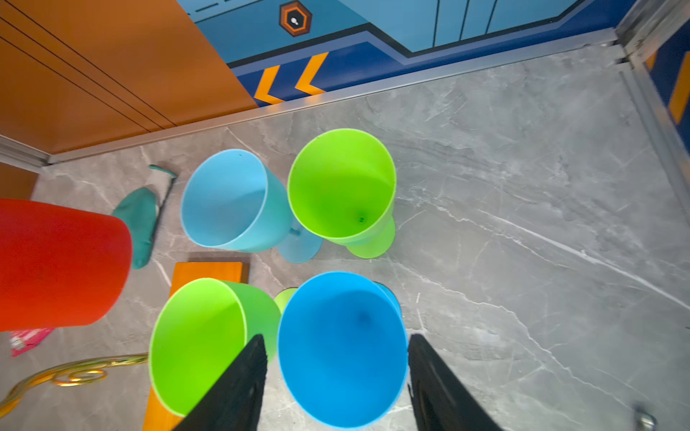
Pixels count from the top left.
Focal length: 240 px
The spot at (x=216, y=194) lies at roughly 24.0 cm from the camera.
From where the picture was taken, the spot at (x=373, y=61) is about 39.2 cm away.
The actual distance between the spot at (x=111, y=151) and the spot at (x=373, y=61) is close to 59.0 cm.
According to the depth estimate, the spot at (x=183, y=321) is 20.3 cm from the camera.
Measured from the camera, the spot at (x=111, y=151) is 53.9 cm away.
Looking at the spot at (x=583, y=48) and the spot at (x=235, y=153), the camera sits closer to the spot at (x=235, y=153).
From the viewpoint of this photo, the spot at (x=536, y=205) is 28.9 cm away.
